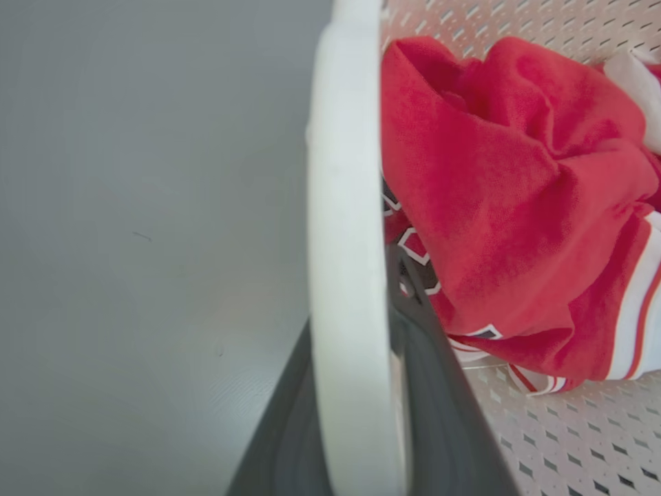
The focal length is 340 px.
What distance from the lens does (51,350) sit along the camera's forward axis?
195 mm

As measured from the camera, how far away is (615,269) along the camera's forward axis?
121 mm

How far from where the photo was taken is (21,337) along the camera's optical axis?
7.58 inches

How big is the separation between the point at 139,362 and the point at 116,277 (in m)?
0.051

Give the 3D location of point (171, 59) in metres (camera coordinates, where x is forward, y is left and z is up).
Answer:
(0.184, 0.086, 0.102)

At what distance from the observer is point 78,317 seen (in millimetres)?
195

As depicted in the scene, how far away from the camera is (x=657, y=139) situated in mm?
133

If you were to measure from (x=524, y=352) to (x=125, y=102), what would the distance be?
0.763ft

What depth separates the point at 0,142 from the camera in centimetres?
17.9

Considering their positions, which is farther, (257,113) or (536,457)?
(257,113)

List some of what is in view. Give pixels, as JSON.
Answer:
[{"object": "white loop handle", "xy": [345, 206]}]

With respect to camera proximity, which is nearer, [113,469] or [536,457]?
[536,457]

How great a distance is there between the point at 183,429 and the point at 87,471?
60 millimetres

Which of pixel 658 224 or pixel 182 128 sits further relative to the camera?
pixel 182 128

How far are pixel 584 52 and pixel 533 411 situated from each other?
7.10 inches

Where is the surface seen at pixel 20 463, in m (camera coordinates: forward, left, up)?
(0.201, 0.180, -0.125)

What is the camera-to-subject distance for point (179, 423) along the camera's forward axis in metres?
0.210

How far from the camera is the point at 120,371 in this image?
20.2 cm
